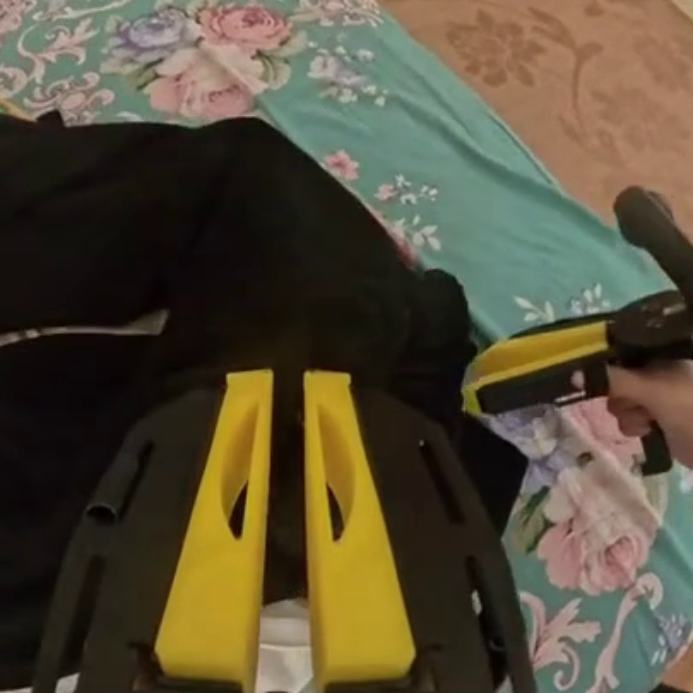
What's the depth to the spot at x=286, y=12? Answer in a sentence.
The z-distance from the camera to the spot at x=286, y=12 is 83.7 cm.
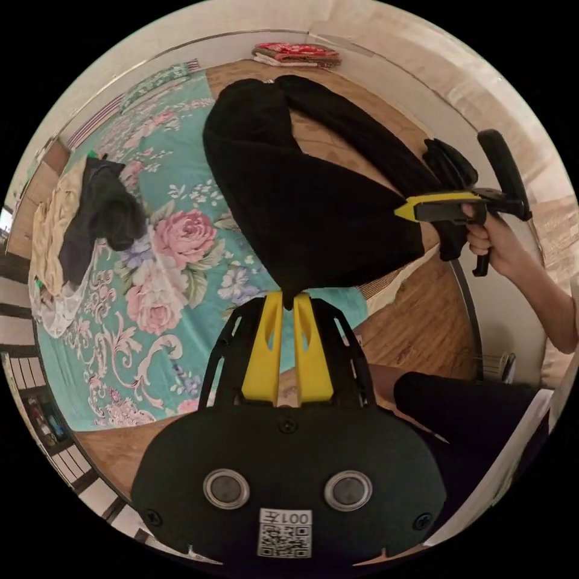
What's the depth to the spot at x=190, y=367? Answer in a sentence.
The z-distance from the camera to the spot at x=190, y=367 is 34.3 cm.
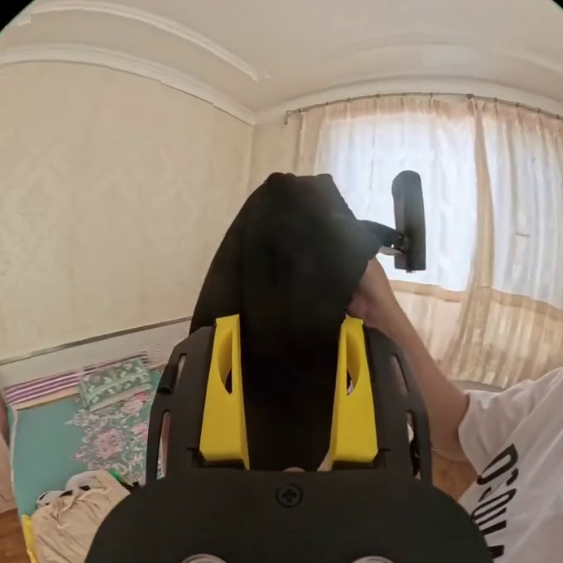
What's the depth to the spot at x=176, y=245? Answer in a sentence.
The z-distance from the camera to the spot at x=176, y=245 is 298.1 cm.
